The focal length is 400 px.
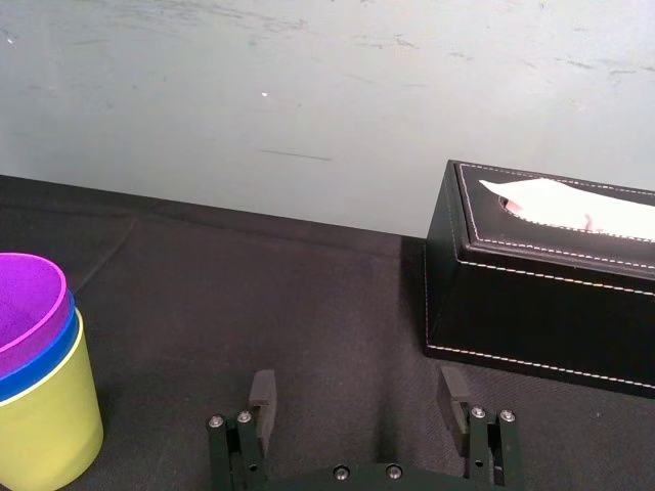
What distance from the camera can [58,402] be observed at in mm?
162

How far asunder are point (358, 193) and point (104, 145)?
1.464 ft

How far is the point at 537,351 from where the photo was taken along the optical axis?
0.26 m

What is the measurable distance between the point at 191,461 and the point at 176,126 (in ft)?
1.87

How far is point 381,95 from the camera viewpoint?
1.875ft

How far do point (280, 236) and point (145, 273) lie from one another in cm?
12.1

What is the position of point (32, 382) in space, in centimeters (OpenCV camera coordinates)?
(-11.0, 4.8, 14.7)

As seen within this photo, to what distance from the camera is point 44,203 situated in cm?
39.0

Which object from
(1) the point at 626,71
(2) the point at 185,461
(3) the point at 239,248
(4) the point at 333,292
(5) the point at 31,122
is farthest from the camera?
(5) the point at 31,122

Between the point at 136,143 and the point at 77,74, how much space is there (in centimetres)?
12.9

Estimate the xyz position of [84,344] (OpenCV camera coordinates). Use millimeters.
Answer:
(-108, 40, 174)

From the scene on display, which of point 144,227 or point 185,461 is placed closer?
point 185,461

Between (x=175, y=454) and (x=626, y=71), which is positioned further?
(x=626, y=71)

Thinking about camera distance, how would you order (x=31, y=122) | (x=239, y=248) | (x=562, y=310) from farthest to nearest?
(x=31, y=122)
(x=239, y=248)
(x=562, y=310)

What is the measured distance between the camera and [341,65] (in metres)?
0.56

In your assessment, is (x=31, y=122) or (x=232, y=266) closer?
(x=232, y=266)

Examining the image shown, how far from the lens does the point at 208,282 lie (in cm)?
32.2

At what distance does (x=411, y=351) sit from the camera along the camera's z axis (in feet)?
0.93

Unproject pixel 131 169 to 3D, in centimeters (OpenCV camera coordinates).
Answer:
(-35.5, -14.7, 71.1)

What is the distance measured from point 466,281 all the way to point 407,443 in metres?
0.10

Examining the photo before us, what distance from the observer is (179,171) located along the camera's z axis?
0.70 metres

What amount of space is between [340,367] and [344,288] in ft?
0.26

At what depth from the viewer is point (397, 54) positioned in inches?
21.19
